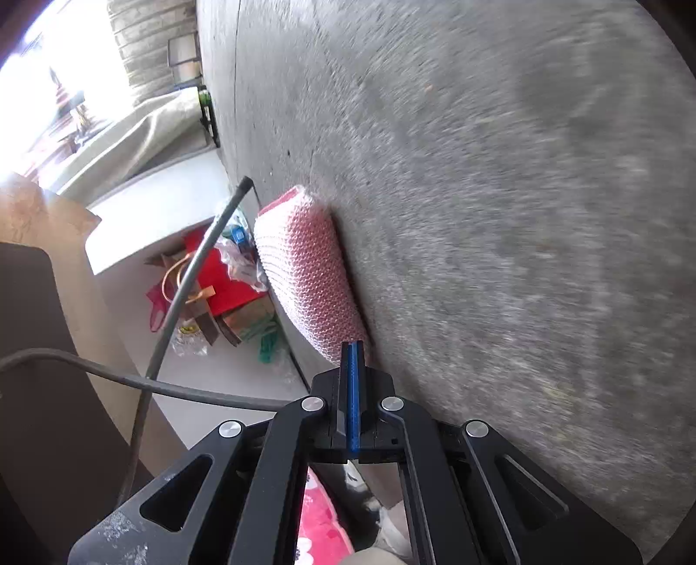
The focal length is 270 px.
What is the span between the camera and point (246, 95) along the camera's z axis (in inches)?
8.32

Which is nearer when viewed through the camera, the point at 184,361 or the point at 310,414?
the point at 310,414

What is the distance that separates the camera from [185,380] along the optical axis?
113.0cm

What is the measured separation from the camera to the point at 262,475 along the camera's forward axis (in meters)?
0.049

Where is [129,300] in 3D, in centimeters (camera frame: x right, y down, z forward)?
(-109.5, 7.1, 95.0)

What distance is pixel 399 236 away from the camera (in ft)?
0.288

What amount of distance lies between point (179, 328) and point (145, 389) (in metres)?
0.885

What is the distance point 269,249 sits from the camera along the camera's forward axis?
0.137 metres

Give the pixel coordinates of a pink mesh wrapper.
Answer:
(305,274)

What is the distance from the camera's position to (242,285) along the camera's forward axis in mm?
969

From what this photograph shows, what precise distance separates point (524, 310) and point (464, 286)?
0.063 feet

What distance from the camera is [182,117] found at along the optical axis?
766 mm

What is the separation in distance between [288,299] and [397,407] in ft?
0.272

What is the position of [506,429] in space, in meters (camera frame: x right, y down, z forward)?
(0.052, 0.049, 0.072)

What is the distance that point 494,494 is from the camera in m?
0.043

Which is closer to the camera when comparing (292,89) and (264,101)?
(292,89)

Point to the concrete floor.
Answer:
(500, 195)

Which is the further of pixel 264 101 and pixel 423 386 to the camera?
pixel 264 101

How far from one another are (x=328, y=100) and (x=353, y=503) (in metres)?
1.723
